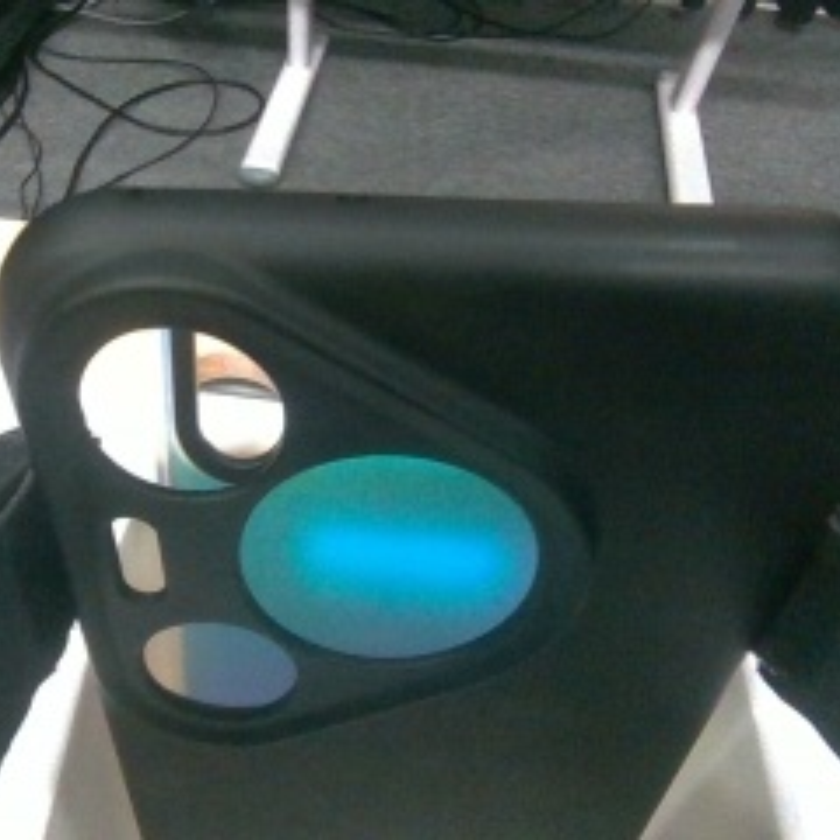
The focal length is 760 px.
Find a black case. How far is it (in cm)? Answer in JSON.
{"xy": [638, 358], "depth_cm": 6.2}
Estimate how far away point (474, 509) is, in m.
0.07
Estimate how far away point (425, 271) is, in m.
0.06
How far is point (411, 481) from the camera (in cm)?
7.0
